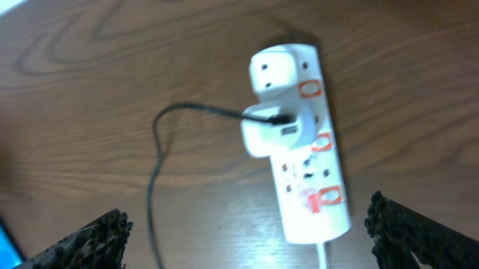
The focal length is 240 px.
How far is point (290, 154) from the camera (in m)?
0.249
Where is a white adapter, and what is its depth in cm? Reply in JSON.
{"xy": [296, 143], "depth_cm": 21.6}
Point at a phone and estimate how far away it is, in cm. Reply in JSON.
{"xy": [12, 258], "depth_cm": 47.5}
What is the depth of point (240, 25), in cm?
28.7
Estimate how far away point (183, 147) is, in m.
0.327
